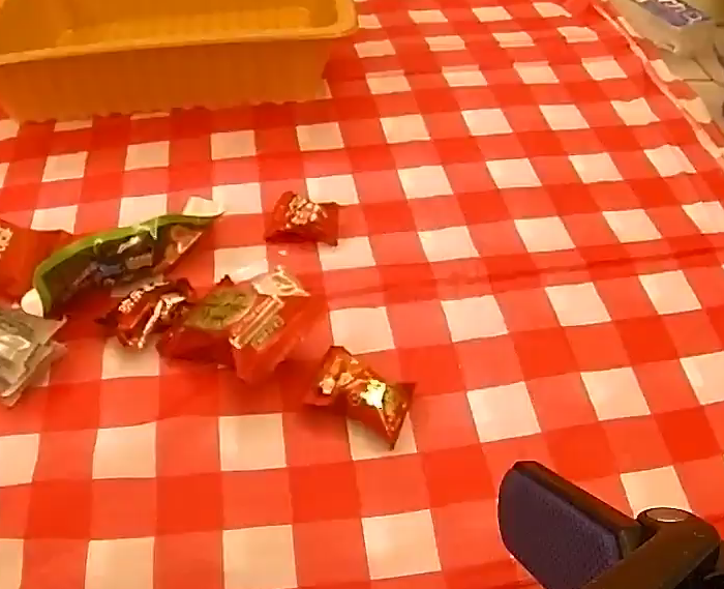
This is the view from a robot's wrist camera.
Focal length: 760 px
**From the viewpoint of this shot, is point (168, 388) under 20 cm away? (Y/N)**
N

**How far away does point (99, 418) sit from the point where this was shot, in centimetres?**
Depth: 33.1 cm.

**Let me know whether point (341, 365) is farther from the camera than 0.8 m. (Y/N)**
N

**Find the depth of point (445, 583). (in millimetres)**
Maybe 281 mm.

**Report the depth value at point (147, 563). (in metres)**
Around 0.283 m.

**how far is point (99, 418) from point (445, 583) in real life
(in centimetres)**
Roughly 16.8 cm in a straight line.

